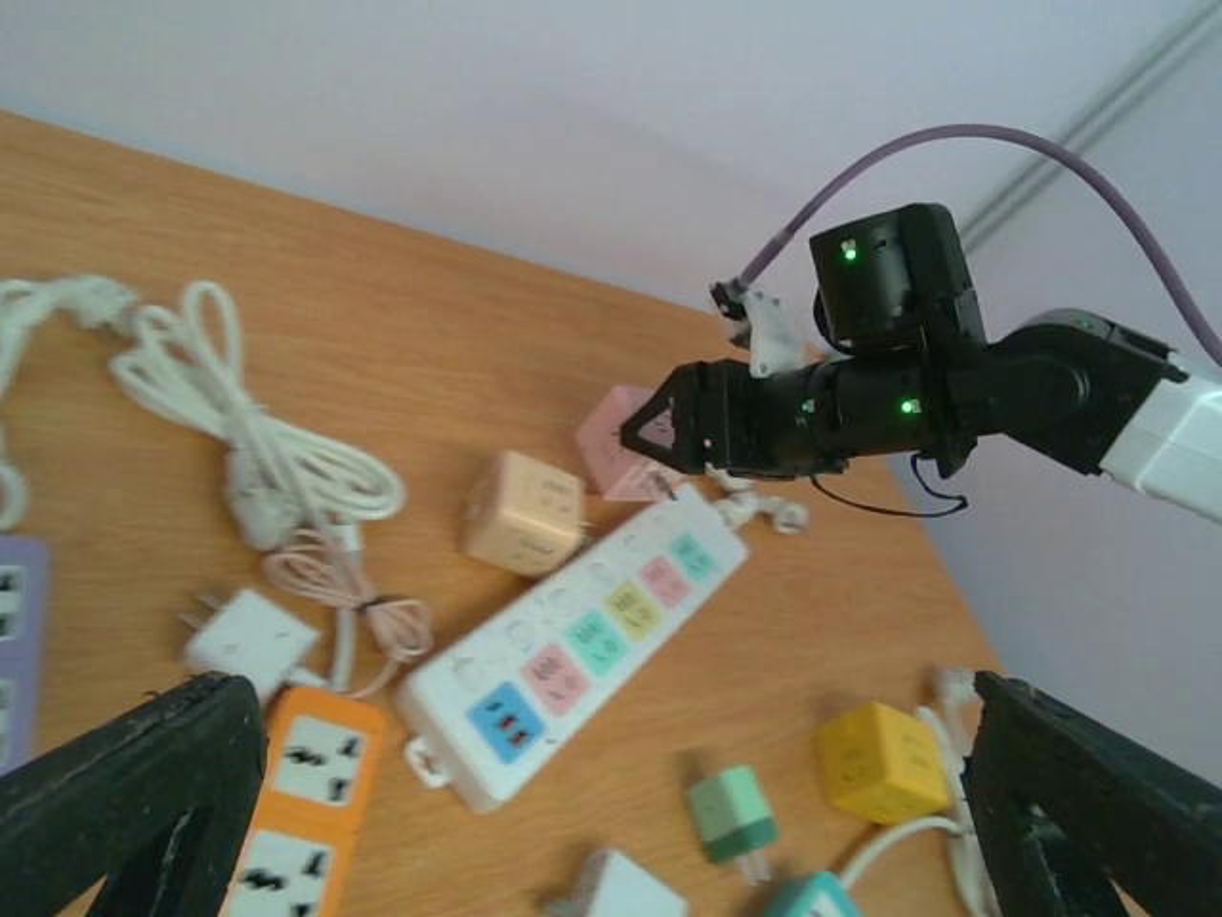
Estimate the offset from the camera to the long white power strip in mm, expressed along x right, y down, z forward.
(-58, 132, 391)

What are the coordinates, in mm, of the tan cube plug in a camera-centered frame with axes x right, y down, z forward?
(-48, 35, 448)

